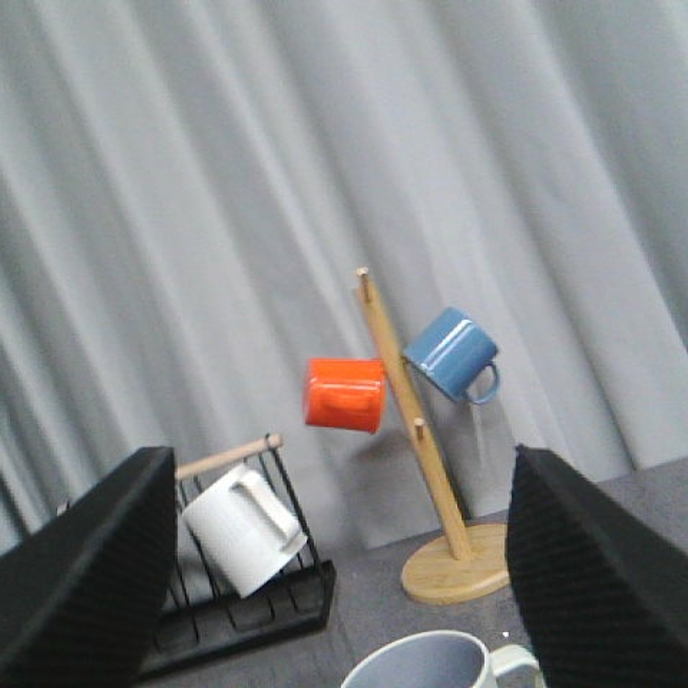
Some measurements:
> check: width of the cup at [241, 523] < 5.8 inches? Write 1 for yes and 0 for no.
1
